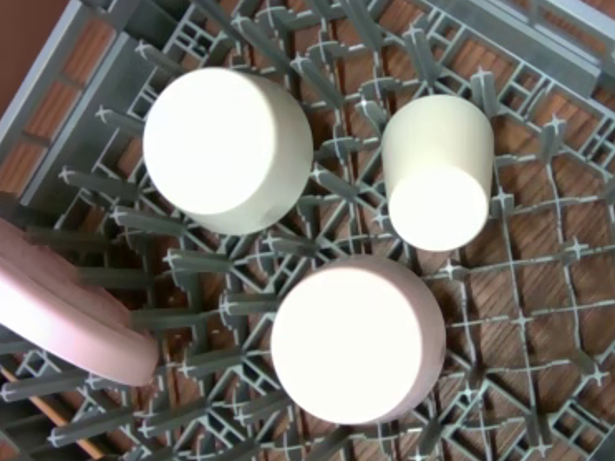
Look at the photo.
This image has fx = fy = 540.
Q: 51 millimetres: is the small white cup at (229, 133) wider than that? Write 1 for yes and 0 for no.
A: 1
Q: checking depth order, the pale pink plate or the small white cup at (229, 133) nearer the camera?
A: pale pink plate
